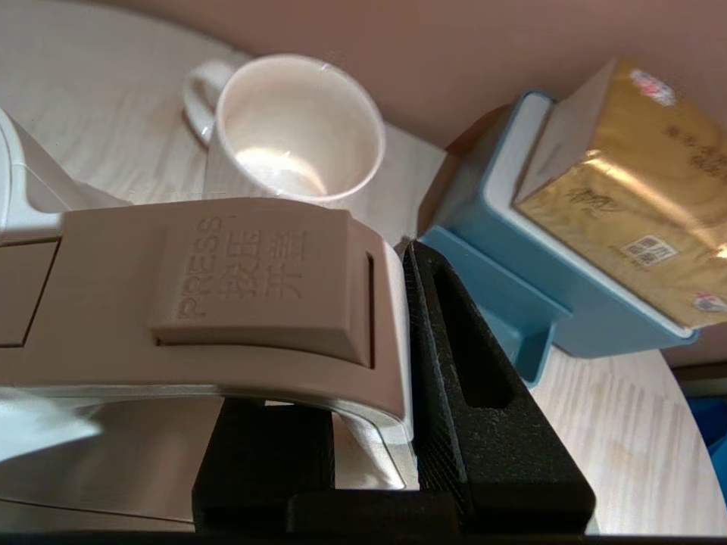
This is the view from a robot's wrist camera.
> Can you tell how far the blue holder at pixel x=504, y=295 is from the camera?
roughly 0.342 metres
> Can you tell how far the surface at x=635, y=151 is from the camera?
roughly 0.253 metres
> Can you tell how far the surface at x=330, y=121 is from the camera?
roughly 0.291 metres
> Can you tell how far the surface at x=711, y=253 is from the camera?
roughly 0.258 metres
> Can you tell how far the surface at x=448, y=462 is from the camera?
roughly 0.074 metres
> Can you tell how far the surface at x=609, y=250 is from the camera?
roughly 0.283 metres
